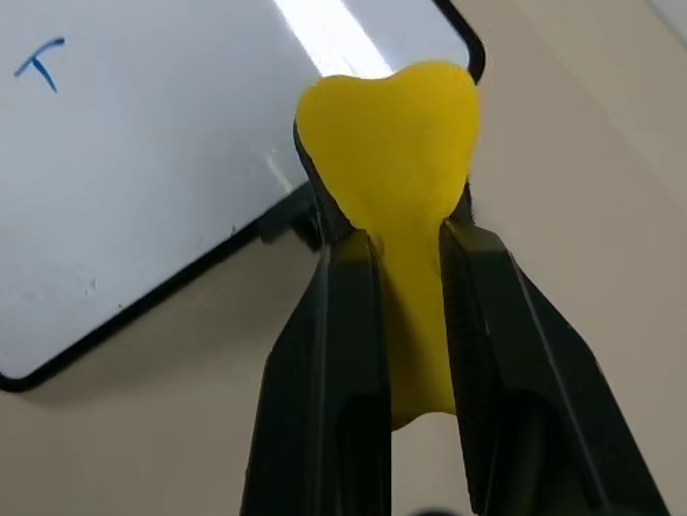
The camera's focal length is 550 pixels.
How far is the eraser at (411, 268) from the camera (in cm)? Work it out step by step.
Real size ≈ 6.1 cm
Endpoints: (382, 78), (434, 410)
Apparent size = √((434 - 382)² + (410 - 78)²) = 336 px
Depth = focal length × real size / apparent size = 550 × 6.1 / 336 = 10.0 cm
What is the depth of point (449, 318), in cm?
8.6
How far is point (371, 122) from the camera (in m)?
0.103
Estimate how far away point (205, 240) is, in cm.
19.0
